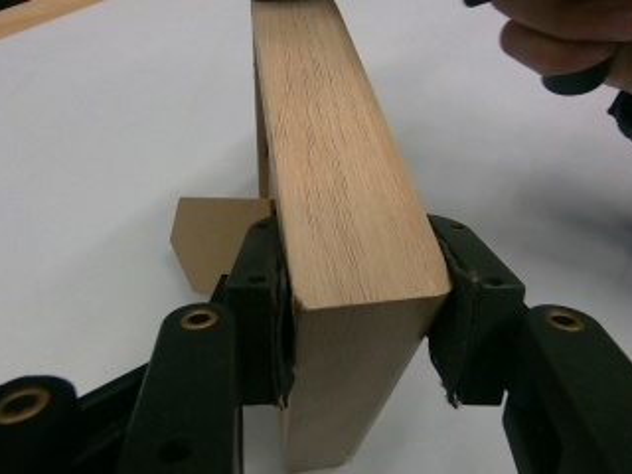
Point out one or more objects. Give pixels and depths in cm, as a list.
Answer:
- block [332,186]: 7.6 cm

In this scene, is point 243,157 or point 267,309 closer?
point 267,309

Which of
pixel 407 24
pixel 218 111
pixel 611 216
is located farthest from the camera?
pixel 407 24

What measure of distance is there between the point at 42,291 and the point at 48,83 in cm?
18.6

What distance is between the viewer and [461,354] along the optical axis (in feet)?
0.211

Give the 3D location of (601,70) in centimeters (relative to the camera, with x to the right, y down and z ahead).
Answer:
(10.9, -6.4, 16.2)

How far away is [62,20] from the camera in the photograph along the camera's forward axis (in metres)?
0.371

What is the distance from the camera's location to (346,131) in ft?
0.284

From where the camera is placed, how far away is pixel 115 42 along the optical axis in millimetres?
350

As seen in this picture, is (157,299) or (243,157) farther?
(243,157)

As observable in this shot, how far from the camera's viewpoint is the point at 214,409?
0.044 m

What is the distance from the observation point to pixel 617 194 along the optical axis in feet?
0.857

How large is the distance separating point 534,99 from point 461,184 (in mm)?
123

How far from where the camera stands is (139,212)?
235mm

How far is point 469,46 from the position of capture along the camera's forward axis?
370 millimetres

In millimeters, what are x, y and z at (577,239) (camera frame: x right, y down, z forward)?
(145, 2, 237)

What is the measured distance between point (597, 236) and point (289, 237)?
0.777ft

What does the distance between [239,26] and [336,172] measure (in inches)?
13.93
